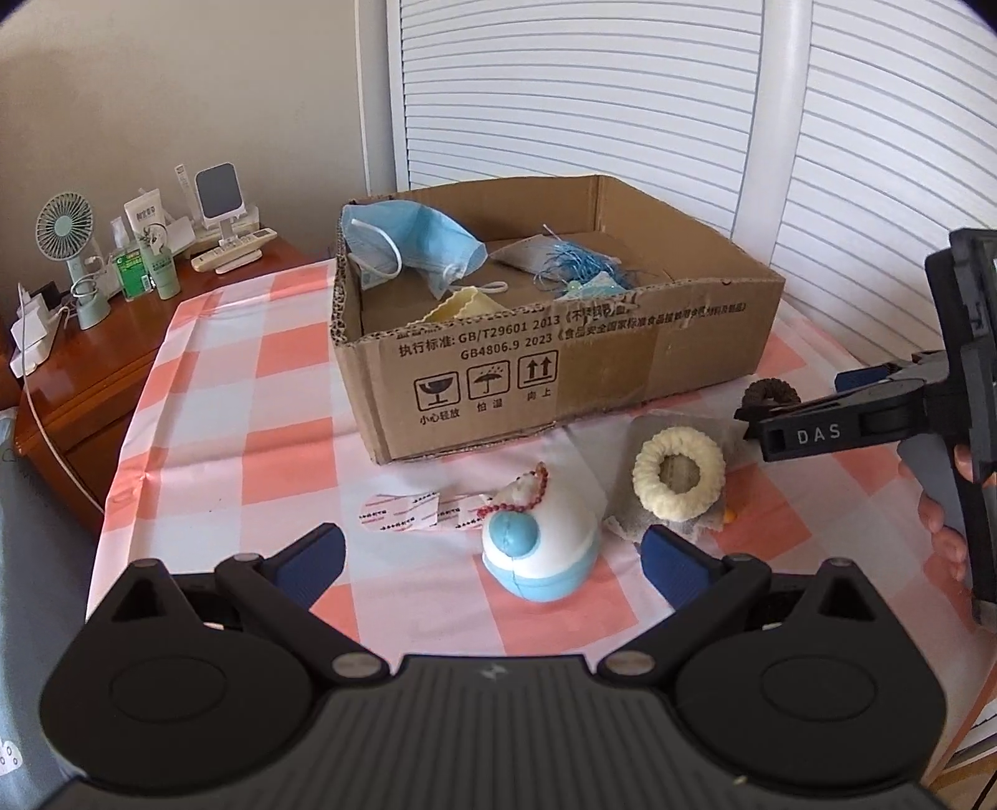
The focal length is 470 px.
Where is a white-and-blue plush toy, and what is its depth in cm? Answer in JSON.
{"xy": [541, 552], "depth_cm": 15.8}
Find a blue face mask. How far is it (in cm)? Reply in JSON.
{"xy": [389, 234], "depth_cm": 31.4}
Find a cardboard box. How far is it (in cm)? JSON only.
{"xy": [448, 386], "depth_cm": 21.2}
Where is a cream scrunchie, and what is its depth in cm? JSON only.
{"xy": [670, 505], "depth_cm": 18.5}
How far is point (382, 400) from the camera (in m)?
0.206
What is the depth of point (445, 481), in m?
0.233
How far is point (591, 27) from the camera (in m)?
0.438
